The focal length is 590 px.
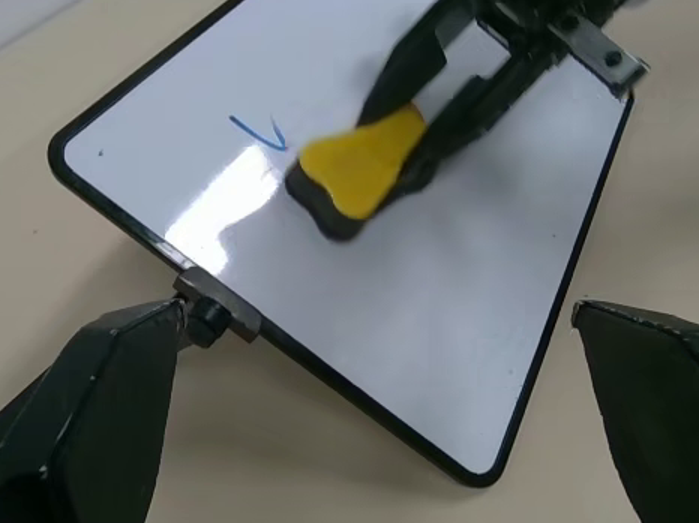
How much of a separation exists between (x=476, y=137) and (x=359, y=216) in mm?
60

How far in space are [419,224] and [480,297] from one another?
0.040 m

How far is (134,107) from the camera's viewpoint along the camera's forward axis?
8.54 inches

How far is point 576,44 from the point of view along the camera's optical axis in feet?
0.715

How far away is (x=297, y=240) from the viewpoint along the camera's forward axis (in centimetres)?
22.2

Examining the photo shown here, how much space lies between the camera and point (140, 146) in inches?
8.30

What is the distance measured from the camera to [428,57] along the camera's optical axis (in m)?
0.246

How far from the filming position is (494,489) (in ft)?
0.717

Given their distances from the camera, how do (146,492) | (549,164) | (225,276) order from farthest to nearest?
(549,164) → (225,276) → (146,492)

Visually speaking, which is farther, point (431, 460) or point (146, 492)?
point (431, 460)

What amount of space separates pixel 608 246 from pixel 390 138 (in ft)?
0.412

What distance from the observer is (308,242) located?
0.224 m

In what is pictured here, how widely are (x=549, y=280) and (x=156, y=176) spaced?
0.176 m

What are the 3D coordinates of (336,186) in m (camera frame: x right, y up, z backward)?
(-0.005, 0.029, -0.226)

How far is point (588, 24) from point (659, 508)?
189 millimetres

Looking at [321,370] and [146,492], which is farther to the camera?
[321,370]

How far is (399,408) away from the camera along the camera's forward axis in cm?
21.3

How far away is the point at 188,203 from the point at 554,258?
6.67 inches

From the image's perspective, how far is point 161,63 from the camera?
0.230 m

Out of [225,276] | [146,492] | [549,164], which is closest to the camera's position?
[146,492]

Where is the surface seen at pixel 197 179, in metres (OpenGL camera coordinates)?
(-0.056, 0.030, -0.215)

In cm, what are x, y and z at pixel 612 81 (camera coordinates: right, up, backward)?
(9.5, 6.5, -21.5)
